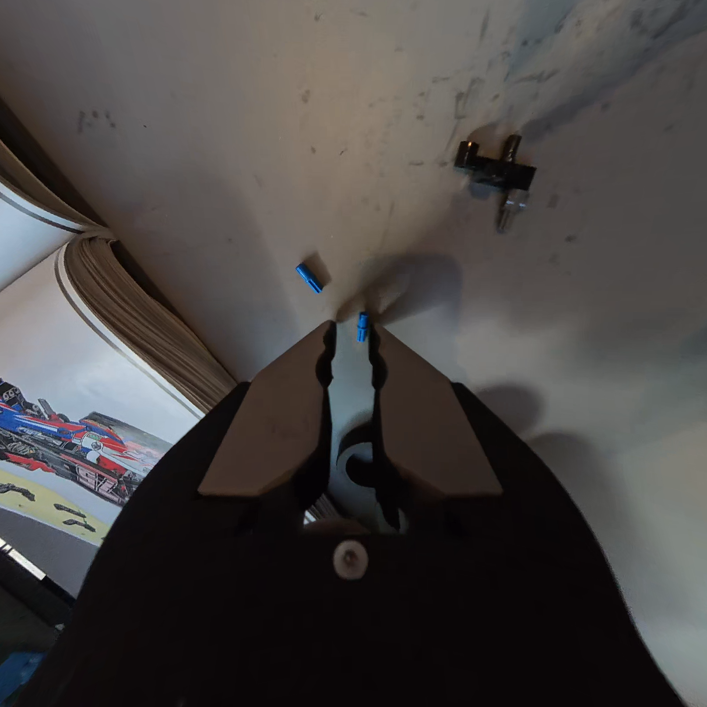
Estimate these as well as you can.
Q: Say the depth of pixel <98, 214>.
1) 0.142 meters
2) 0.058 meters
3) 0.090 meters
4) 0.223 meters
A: 1
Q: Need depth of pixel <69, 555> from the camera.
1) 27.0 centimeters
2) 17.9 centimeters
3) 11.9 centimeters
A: 1
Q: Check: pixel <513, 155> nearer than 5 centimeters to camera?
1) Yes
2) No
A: 2
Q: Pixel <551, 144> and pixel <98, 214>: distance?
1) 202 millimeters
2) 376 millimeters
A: 1
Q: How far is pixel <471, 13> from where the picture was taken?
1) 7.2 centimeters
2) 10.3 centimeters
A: 2
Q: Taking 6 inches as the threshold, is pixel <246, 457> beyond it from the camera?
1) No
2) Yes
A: 1
